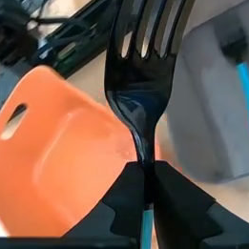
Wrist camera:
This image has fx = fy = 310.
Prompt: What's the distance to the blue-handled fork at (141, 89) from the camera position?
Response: 10.8 centimetres

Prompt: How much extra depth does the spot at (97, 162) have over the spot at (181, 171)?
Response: 5.2 centimetres

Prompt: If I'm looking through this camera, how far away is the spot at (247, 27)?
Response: 29.4 centimetres

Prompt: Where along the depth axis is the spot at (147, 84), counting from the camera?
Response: 10.8 centimetres

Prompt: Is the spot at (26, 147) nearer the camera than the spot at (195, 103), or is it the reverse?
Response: The spot at (195, 103)

